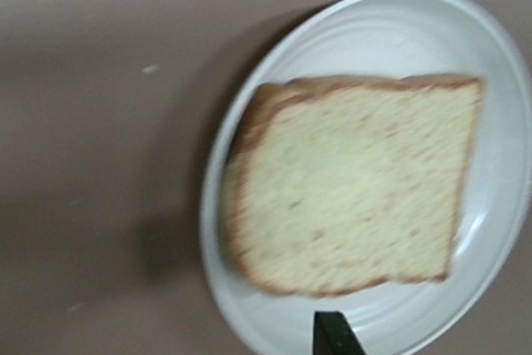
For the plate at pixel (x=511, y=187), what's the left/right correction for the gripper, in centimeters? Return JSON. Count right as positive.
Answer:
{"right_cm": 20.4}
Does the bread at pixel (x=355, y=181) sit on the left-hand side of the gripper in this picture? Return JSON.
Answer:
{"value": false}
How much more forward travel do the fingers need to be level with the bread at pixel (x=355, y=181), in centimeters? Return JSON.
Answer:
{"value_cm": 14.3}
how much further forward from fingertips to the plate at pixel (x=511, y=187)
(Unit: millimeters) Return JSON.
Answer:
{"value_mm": 174}
